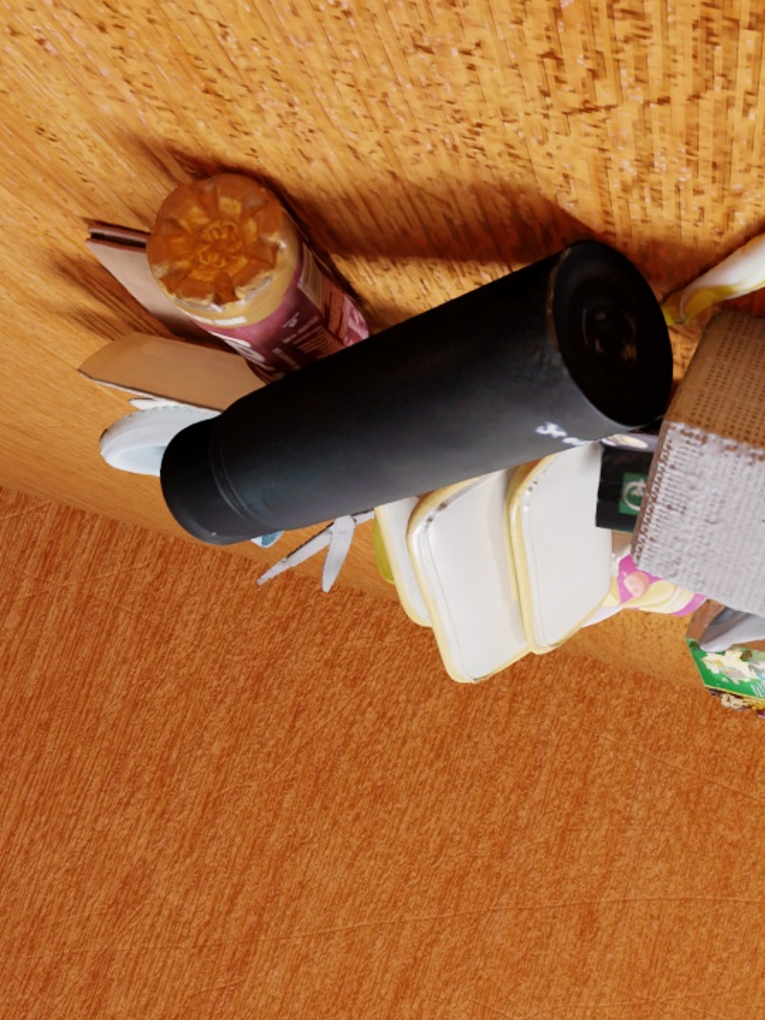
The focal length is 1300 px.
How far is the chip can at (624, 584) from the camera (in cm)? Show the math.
Opposite edges: (374, 555), (702, 597)
Physical size across the view ≈ 20.2 cm
Size in pixels = √((702 - 374)² + (597 - 555)²) = 331 px
Distance = focal length · physical size / size in pixels = 1300 · 20.2 / 331 = 79.3 cm
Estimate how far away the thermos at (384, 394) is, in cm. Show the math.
Opposite edges: (161, 469), (665, 320)
Physical size across the view ≈ 21.6 cm
Size in pixels = √((665 - 161)² + (469 - 320)²) = 526 px
Distance = focal length · physical size / size in pixels = 1300 · 21.6 / 526 = 53.4 cm
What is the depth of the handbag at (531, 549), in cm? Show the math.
Opposite edges: (382, 547), (651, 456)
Physical size across the view ≈ 14.9 cm
Size in pixels = √((651 - 382)² + (547 - 456)²) = 284 px
Distance = focal length · physical size / size in pixels = 1300 · 14.9 / 284 = 68.2 cm
